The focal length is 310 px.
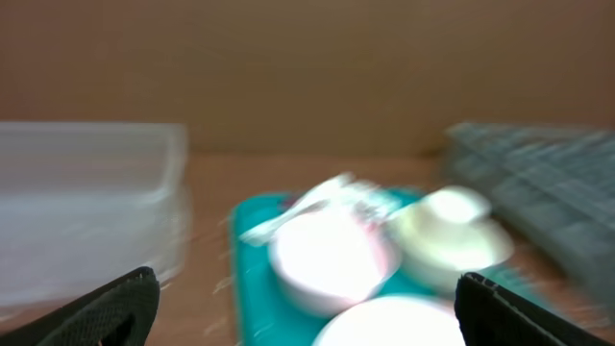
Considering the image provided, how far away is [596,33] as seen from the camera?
2.226 feet

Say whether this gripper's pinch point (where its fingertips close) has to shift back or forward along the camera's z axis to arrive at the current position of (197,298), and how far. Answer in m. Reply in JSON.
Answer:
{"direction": "forward", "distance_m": 0.208}

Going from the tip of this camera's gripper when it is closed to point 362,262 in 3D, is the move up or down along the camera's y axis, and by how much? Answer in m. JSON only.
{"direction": "down", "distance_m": 0.056}

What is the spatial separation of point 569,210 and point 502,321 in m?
0.416

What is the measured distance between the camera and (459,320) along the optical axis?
9.4 cm

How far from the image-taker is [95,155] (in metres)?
0.400

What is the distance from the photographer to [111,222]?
0.369m

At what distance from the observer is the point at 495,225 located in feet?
1.586

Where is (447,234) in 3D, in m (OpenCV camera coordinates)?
(0.149, 0.066, 0.334)

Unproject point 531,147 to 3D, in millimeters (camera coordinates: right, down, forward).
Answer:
(456, -54, 632)

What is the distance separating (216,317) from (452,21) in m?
0.627

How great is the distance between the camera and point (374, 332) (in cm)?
27.9

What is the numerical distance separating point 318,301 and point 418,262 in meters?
0.123

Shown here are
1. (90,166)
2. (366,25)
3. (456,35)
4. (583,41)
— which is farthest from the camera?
(583,41)

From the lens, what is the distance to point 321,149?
0.646m

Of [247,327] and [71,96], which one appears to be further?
[71,96]

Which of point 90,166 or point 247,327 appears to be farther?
point 90,166

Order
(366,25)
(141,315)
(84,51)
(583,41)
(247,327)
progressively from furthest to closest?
(583,41) → (366,25) → (84,51) → (247,327) → (141,315)

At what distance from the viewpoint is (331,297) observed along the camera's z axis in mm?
276

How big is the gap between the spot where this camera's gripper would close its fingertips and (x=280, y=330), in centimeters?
21.7

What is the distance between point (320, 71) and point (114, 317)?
1.794 ft

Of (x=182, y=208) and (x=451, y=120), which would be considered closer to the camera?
(x=182, y=208)

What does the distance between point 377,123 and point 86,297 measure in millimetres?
623

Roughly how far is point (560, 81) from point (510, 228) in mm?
467

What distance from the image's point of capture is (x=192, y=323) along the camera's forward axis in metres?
0.279

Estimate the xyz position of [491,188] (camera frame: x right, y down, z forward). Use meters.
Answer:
(0.292, 0.024, 0.496)

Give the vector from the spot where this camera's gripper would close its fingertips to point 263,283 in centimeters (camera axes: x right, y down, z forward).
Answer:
(-4.6, 8.1, 23.3)
